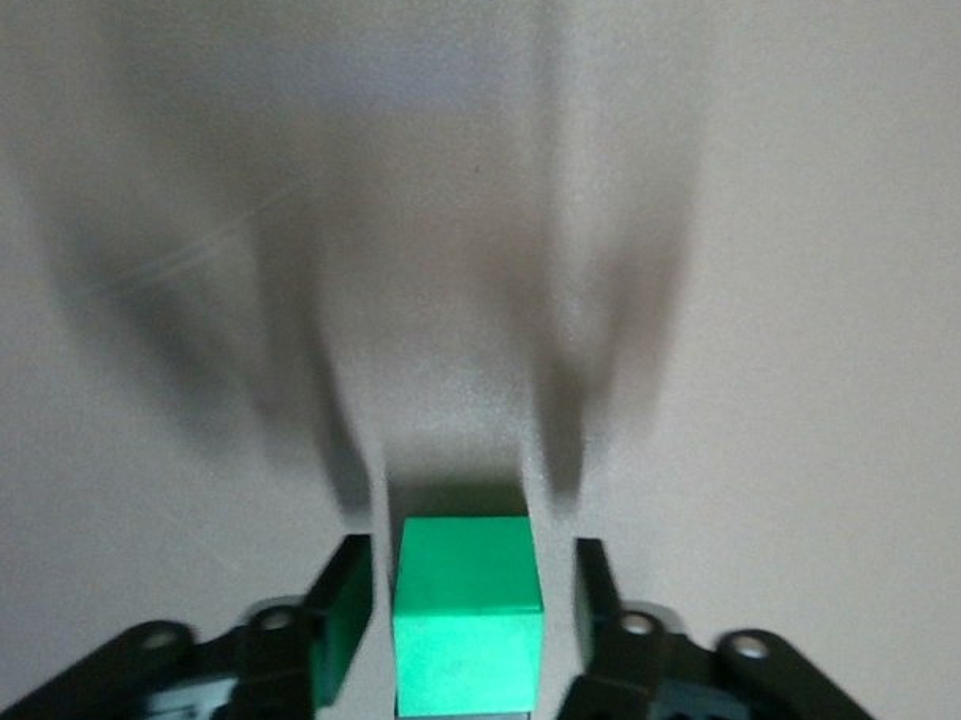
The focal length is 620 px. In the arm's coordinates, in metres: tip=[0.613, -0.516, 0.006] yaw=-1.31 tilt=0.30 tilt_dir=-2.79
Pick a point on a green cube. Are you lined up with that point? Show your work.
Green cube: at (469, 613)
Spot straight below the gripper: (472, 594)
Offset right in the image ≈ 0.001 m
Offset up in the image ≈ 0.024 m (measured parallel to the ground, though from here the point appears below the landing spot)
Image right, in the arm's axes = (cos(yaw), sin(yaw)) = (cos(-1.31), sin(-1.31)) = (0.258, -0.966)
Image up, in the arm's axes = (-sin(yaw), cos(yaw)) = (0.966, 0.258)
Move = offset right × image right + offset up × image up = 0.001 × (0.258, -0.966) + 0.024 × (0.966, 0.258) = (0.023, 0.005) m
Target = tip + move = (0.613, -0.516) + (0.023, 0.005) = (0.636, -0.511) m
Distance to move = √(0.023² + 0.005²) = 0.024 m
Lined up (within 0.02 m)? 0.024 ≥ 0.02, so no
